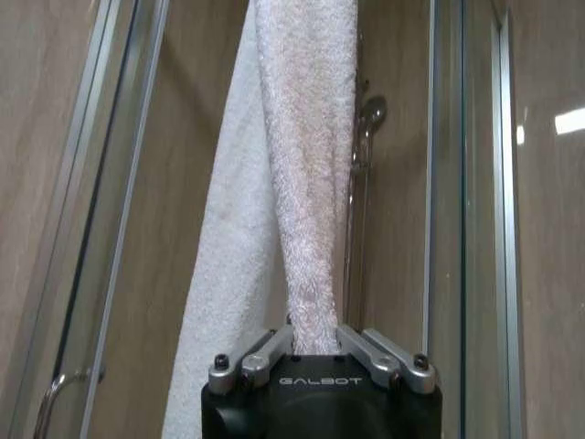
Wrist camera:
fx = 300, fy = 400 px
What's the distance to point [115, 120] from the camera position?
a) 107.8cm b) 48.3cm c) 72.1cm d) 161.0cm
=> b
how far away is point [538, 200] from the camera in this shot
a) 58.6cm b) 125.7cm
=> a
Depth estimate for point [149, 420], please.
a) 87.0cm b) 144.2cm c) 52.5cm d) 238.8cm
=> a
If I drew a straight line from point [149, 420] to point [195, 105], how long would it be?
a) 40.6cm b) 78.6cm
=> b
Along the viewing direction, how far away is point [388, 326]?
a) 59.7cm b) 38.8cm c) 25.2cm d) 91.7cm
=> d
Which one is more in the foreground, point [195, 105] or point [89, 337]?
a) point [89, 337] b) point [195, 105]
=> a
Compute the depth of point [119, 217] in camera coordinates.
a) 23.1cm b) 12.0cm c) 44.8cm
=> c
